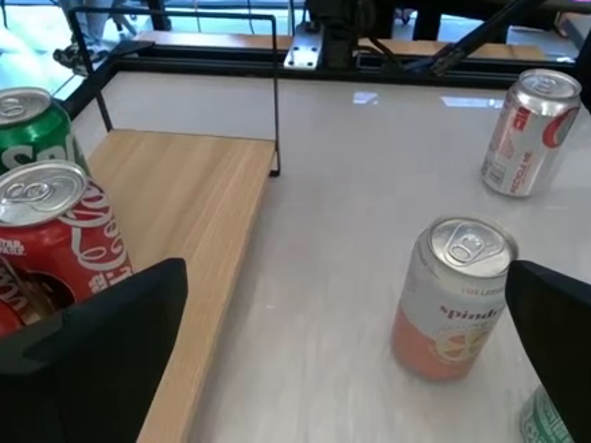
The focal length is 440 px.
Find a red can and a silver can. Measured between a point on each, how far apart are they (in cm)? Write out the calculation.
Red can: pixel (53, 233), depth ≈ 21.9 cm
Silver can: pixel (544, 100), depth ≈ 39.7 cm
Offset across the image ≈ 37.0 cm
Depth offset = 39.7 - 21.9 = 17.8 cm
Straight-line distance = √(offset across the image² + depth offset²) = √(37.0² + 17.8²) = 41.1 cm
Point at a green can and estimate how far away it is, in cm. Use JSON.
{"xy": [20, 131], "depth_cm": 28.9}
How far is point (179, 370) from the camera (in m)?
0.281
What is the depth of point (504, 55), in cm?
71.7
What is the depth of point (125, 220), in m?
0.385
